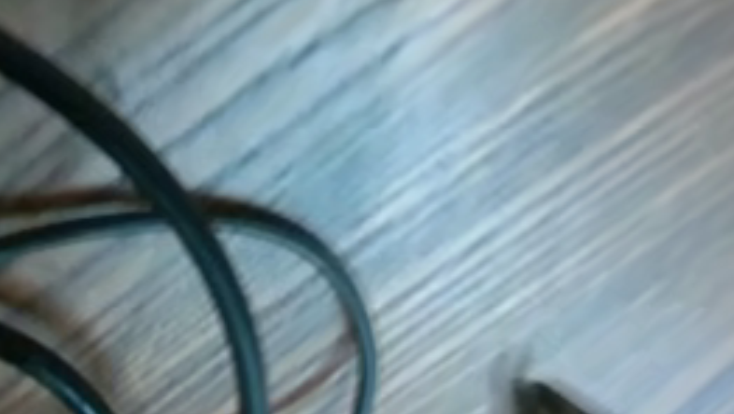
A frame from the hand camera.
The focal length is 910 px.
lens-to-surface at (x=306, y=118) distance:
13.3cm.
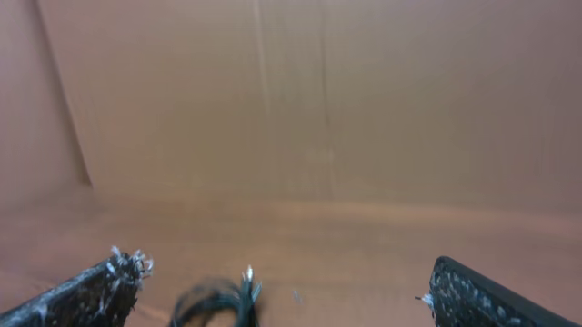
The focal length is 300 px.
lens-to-surface at (x=111, y=284) distance:
7.6cm.
